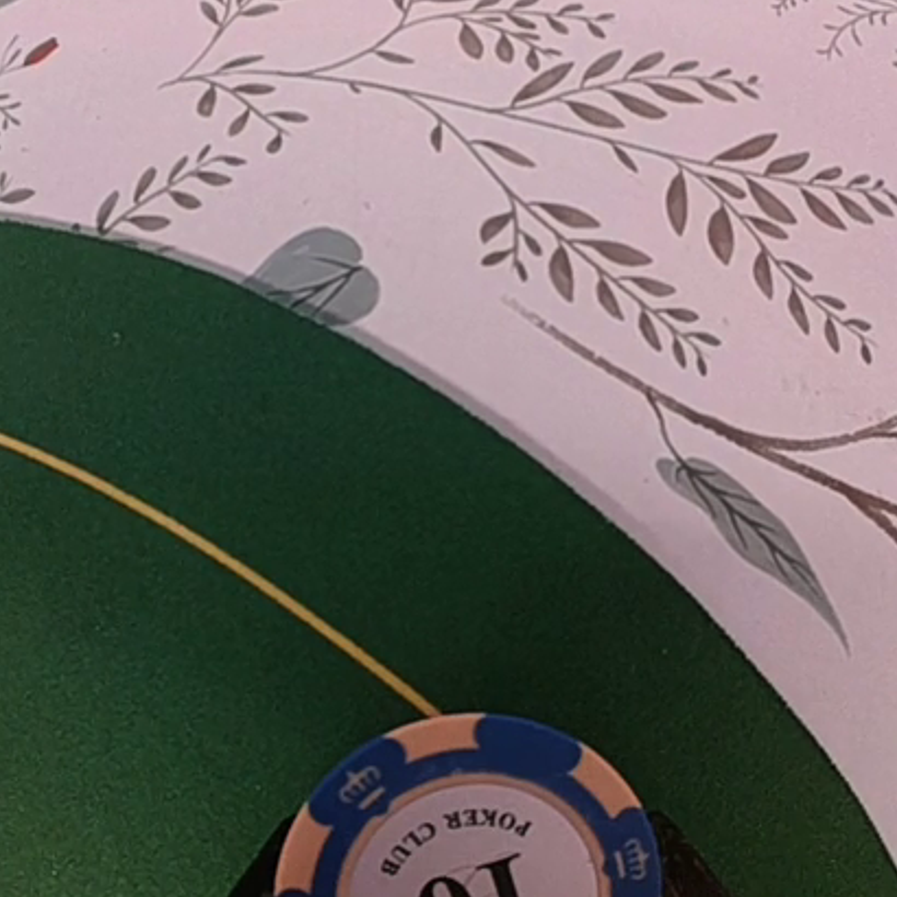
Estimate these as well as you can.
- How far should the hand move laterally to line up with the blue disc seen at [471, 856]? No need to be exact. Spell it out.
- one millimetre left
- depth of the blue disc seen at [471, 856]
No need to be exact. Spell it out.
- sixty-six millimetres
